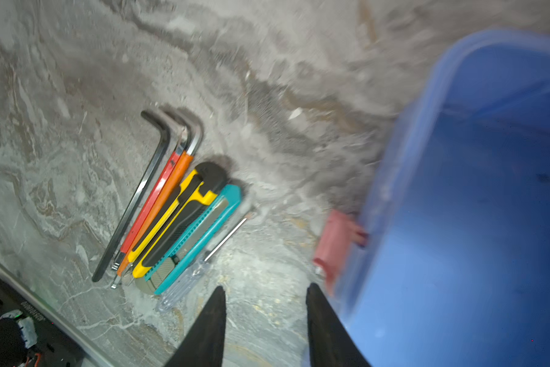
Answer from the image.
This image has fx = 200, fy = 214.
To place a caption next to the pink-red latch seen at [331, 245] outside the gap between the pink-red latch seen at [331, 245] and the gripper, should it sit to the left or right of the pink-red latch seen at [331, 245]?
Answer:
right
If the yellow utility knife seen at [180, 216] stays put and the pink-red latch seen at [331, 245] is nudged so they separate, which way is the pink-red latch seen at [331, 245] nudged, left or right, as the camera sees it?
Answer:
right
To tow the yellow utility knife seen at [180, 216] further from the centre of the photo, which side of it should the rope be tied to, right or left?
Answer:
left
